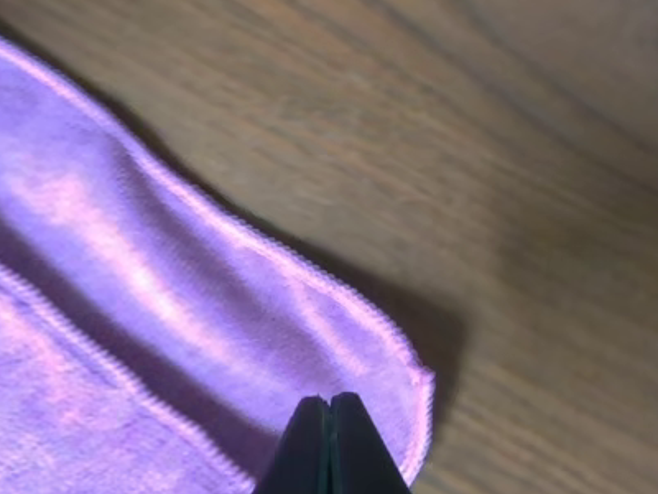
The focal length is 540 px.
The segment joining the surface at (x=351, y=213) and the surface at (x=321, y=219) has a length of 10 mm.
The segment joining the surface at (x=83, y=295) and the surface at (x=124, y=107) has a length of 66 mm.
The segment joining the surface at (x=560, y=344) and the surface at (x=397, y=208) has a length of 68 mm.
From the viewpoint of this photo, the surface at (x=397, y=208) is 174 mm away.
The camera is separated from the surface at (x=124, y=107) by 180 mm.
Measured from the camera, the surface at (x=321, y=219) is 176 mm away.
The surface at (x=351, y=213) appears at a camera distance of 175 mm.
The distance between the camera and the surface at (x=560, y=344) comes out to 171 mm.
